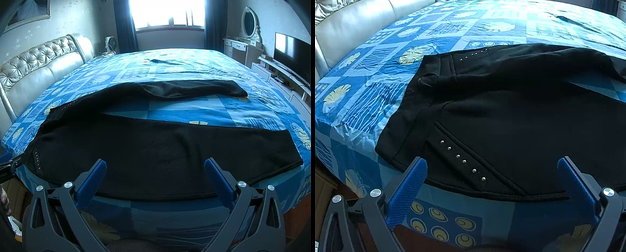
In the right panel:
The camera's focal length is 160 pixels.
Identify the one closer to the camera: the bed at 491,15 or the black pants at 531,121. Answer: The black pants is closest.
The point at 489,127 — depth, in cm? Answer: Somewhere near 24.6 centimetres.
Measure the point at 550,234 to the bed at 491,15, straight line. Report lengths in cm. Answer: My estimate is 94.4 centimetres.
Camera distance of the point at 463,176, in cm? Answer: Approximately 20.5 centimetres.
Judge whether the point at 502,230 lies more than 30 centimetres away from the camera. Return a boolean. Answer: false
